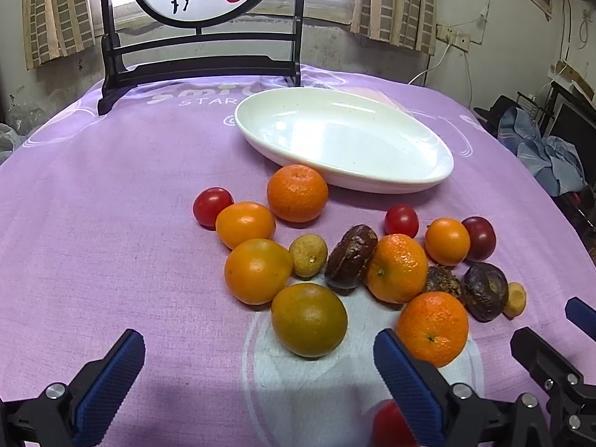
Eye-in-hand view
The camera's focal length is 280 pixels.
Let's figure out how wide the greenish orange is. It measures about 1.4 in.
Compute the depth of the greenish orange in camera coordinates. Roughly 5.1 in from the viewpoint.
